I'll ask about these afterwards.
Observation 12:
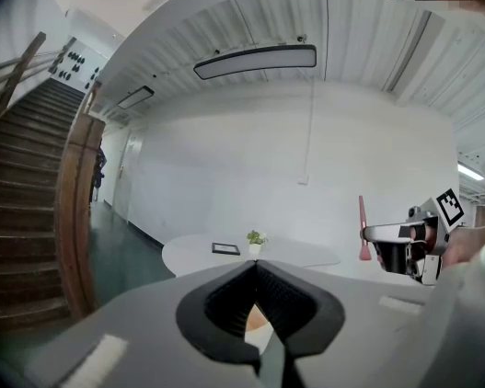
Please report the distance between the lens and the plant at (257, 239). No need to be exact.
Looks like 0.8 metres.

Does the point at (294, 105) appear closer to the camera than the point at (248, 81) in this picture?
Yes.

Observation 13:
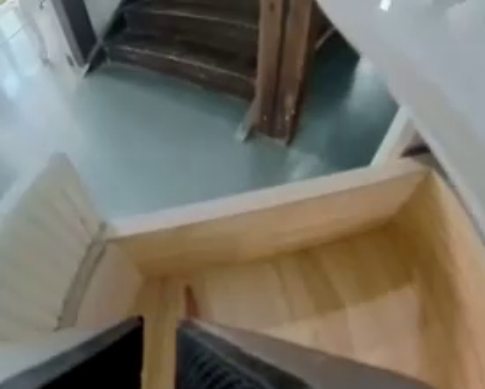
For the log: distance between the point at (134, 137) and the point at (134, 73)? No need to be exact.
I'd say 0.6 metres.

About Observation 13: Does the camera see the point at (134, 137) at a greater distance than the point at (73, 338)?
Yes.

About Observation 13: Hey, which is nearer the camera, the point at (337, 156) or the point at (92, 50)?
The point at (337, 156) is nearer the lens.

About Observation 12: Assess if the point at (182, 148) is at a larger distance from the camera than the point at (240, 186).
Yes.

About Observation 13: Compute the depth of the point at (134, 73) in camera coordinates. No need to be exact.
1.4 metres or so.

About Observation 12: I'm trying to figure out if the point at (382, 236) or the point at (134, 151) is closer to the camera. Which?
The point at (382, 236) sits closer.

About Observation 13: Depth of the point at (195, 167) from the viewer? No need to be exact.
Roughly 1.1 metres from the viewpoint.

